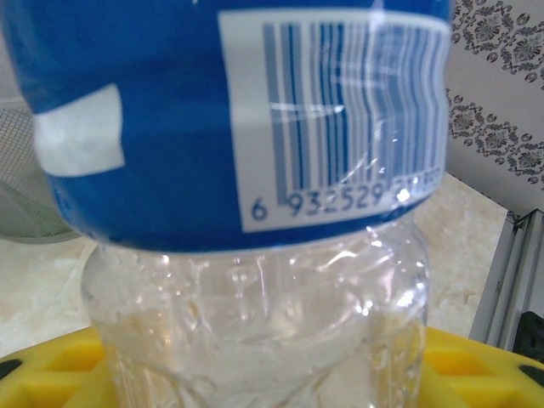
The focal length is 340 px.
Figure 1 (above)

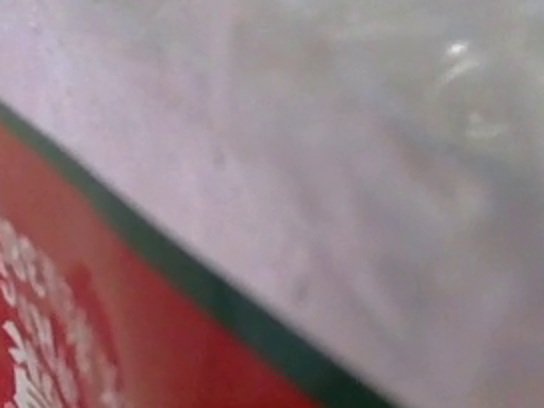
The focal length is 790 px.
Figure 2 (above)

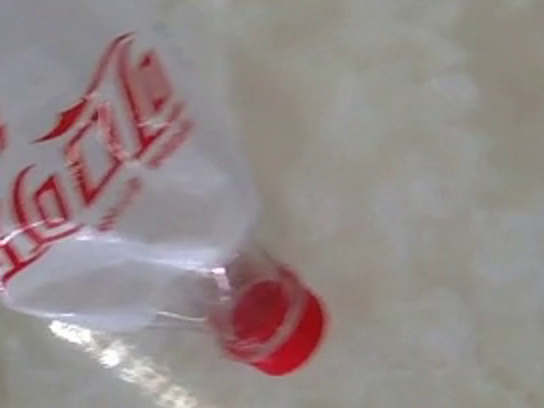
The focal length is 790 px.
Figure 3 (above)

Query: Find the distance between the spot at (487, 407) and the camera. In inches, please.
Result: 11.9 inches.
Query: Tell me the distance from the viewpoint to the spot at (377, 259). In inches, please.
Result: 10.5 inches.
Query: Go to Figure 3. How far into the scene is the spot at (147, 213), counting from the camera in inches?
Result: 7.0 inches.
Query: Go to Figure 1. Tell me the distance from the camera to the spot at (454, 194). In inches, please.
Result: 22.4 inches.
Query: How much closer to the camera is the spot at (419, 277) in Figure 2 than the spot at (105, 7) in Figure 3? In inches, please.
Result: 2.2 inches.
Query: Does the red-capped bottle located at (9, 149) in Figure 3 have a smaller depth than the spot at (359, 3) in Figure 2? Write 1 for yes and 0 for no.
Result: 0
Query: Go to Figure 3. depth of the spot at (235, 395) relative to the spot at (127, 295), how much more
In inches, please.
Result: 2.2 inches.
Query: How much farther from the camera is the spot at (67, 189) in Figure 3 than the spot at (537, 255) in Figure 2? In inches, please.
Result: 2.3 inches.
